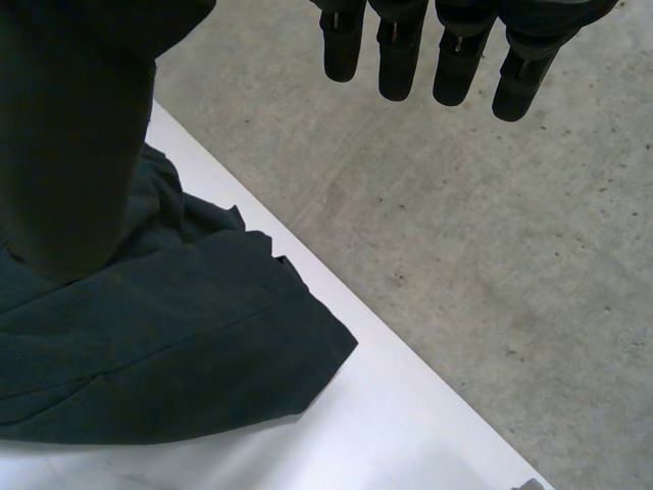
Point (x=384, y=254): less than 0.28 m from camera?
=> No
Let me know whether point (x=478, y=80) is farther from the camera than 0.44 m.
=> Yes
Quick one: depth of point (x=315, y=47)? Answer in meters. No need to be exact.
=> Approximately 0.73 m
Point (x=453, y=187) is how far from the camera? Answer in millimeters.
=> Approximately 644 mm
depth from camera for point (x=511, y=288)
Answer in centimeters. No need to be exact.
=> Approximately 61 cm
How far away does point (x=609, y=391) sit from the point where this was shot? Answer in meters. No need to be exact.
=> Approximately 0.57 m
